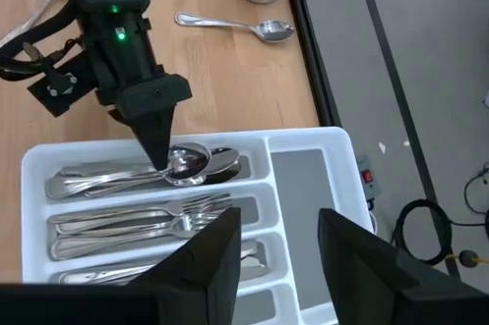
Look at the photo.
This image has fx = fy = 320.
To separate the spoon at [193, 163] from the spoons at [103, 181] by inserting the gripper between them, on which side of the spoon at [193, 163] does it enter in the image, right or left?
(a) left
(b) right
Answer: a
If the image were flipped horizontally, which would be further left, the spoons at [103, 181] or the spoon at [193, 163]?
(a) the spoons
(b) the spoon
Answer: b
